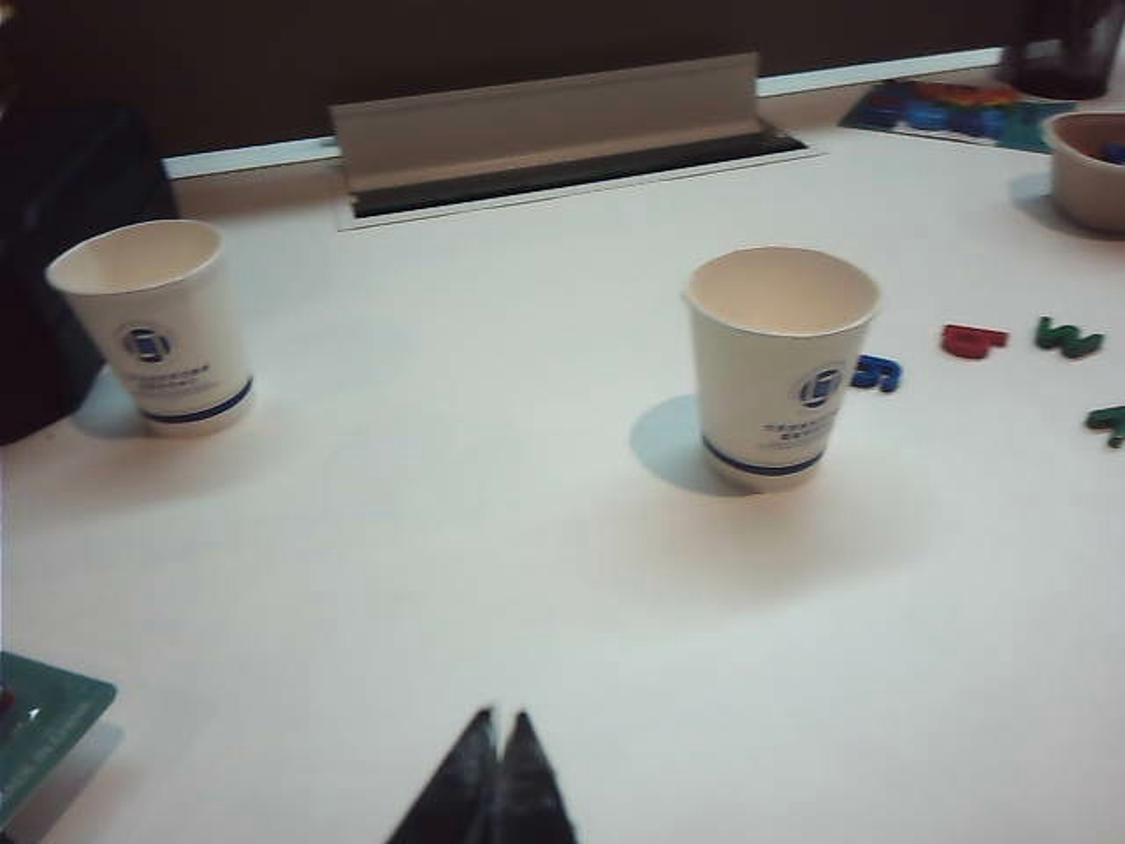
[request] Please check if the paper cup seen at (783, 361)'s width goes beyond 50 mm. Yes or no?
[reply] yes
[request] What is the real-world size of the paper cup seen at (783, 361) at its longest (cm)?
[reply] 10.0 cm
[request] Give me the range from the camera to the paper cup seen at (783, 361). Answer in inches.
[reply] 11.5 in
